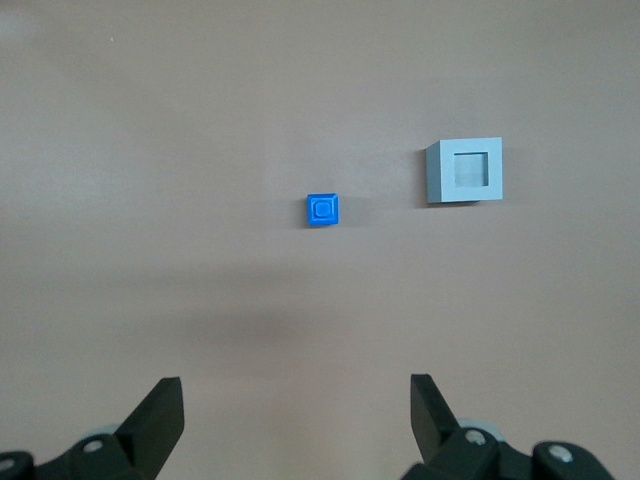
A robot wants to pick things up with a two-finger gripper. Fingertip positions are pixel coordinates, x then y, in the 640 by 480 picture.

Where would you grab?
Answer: [[301, 209], [343, 209]]

